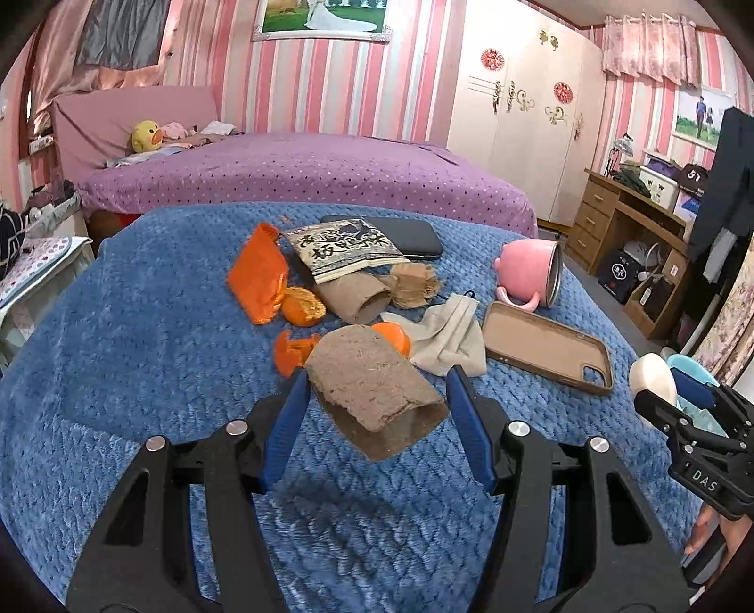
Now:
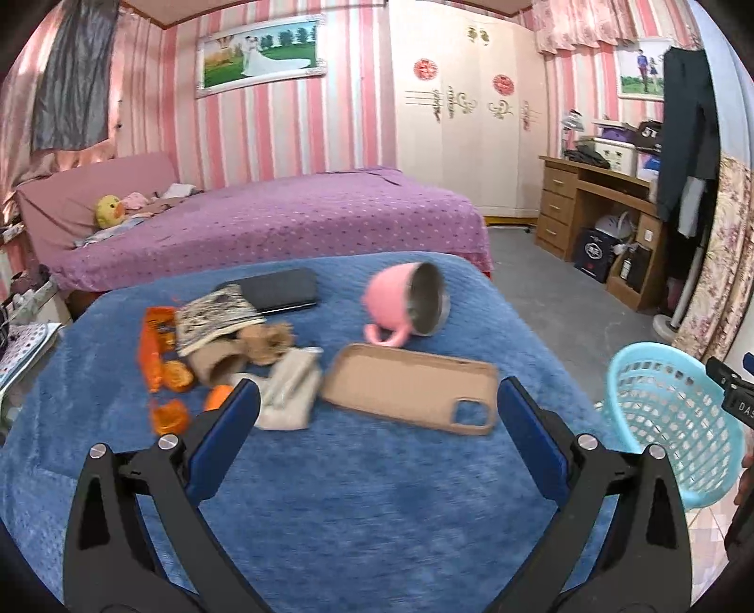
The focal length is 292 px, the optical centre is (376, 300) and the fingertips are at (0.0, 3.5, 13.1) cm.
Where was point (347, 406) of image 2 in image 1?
[507, 357]
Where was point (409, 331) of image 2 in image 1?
[540, 300]
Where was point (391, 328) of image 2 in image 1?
[518, 294]
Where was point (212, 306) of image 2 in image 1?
[345, 235]
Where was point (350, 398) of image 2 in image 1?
[508, 351]
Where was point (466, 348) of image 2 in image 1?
[580, 324]
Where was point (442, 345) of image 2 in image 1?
[562, 318]
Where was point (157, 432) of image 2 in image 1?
[286, 372]
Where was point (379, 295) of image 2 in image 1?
[516, 263]
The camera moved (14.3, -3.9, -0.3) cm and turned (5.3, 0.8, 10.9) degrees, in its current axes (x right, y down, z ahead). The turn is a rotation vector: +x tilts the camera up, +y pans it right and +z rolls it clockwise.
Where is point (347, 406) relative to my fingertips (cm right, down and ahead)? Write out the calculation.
Match in image 1: (507, 357)
Lens distortion: too large to triangulate
Estimated depth: about 22.7 cm
Right of the camera: about -2.4 cm
Down from the camera: about 8.7 cm
From the fingertips = (right, down, depth) - fingertips = (-2.4, 8.7, 22.7) - (0.0, 3.5, 13.1) = (-2.4, 5.2, 9.6) cm
Would the fingertips close on that exact spot? no
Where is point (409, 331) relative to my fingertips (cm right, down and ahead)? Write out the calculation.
Match in image 1: (540, 300)
Lens distortion: too large to triangulate
Estimated depth: about 28.8 cm
Right of the camera = (x - centre x) * depth / focal length = (409 - 376) * 28.8 / 292 = 3.3 cm
Down from the camera = (y - centre y) * depth / focal length = (331 - 300) * 28.8 / 292 = 3.1 cm
From the fingertips = (right, down, depth) - fingertips = (3.3, 3.1, 28.8) - (0.0, 3.5, 13.1) = (3.3, -0.4, 15.7) cm
Would the fingertips close on that exact spot? no
